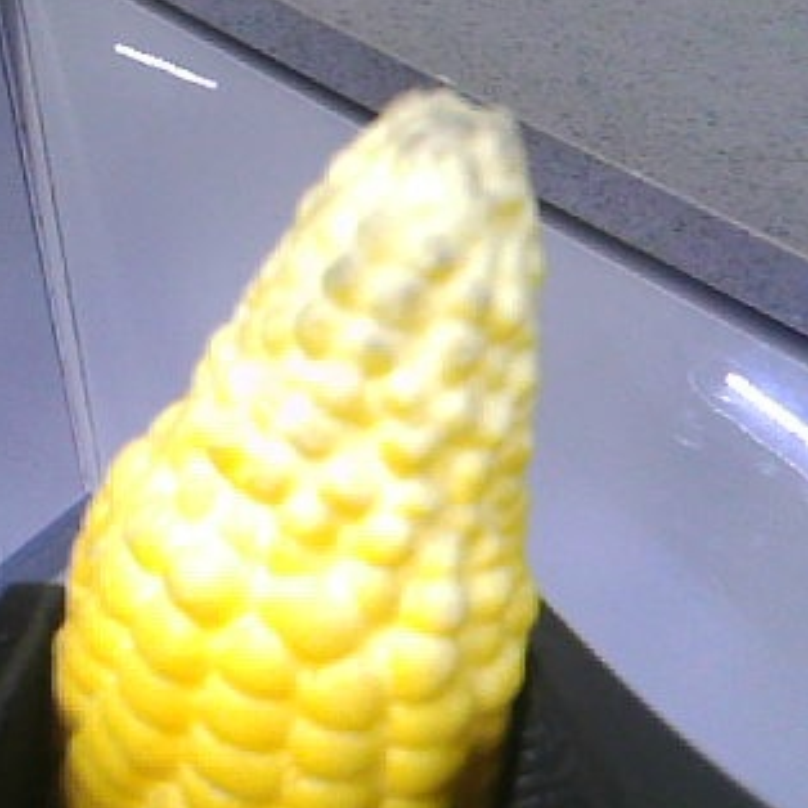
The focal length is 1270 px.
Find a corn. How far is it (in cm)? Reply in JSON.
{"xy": [289, 652], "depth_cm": 9.1}
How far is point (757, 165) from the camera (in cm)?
59.9
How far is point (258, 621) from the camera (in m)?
0.091
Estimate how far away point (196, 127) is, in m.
0.841
